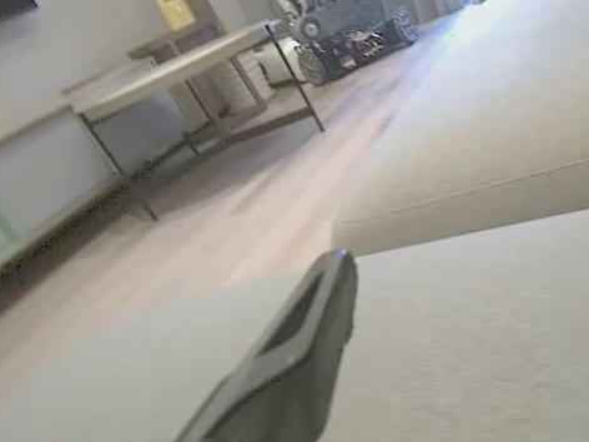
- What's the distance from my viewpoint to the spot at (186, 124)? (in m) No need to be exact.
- 3.2 m.
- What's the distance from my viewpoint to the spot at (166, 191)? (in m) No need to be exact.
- 2.9 m.
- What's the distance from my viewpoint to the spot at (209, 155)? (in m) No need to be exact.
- 3.0 m.
